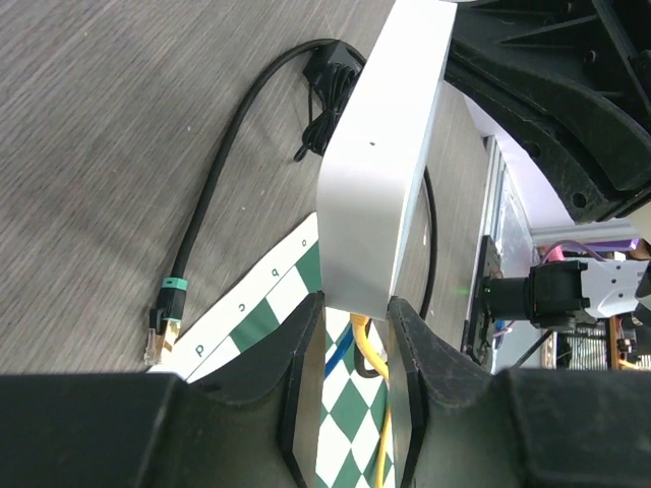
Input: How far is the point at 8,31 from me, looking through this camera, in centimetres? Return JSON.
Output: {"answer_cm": 19.3}
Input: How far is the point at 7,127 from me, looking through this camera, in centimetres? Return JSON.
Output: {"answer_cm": 19.0}
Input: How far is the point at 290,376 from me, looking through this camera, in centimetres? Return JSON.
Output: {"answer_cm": 7.8}
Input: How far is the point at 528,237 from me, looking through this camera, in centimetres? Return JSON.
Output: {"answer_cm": 89.6}
